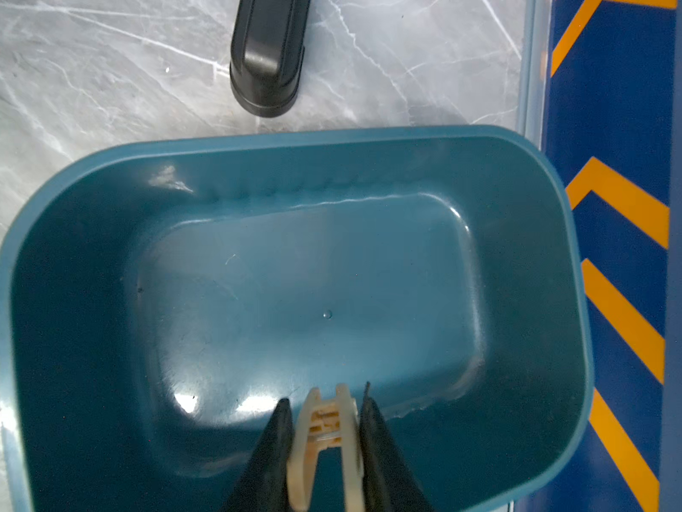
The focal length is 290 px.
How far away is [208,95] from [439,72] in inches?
6.52

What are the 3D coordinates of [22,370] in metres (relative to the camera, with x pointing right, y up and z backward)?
(-0.106, -0.036, -0.091)

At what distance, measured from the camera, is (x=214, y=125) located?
168 mm

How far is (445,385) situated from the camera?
202mm

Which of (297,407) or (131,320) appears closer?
(131,320)

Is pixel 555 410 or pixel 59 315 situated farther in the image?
pixel 555 410

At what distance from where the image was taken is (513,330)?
0.190 m

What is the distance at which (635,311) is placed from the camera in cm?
21.9

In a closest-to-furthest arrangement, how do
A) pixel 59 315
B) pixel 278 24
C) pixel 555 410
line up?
1. pixel 59 315
2. pixel 278 24
3. pixel 555 410

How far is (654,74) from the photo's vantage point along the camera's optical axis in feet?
0.744

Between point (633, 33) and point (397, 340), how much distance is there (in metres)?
0.303

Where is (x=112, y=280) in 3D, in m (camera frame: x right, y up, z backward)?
(-0.118, -0.012, -0.142)

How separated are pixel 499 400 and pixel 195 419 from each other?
7.18 inches

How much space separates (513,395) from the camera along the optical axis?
181mm

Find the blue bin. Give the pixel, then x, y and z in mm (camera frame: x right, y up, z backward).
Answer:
(524,266), at (109, -5, -178)

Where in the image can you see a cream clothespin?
(327,425)

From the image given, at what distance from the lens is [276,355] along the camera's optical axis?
172mm

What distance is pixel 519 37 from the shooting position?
239 mm

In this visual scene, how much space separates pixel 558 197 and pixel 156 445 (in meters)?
0.243
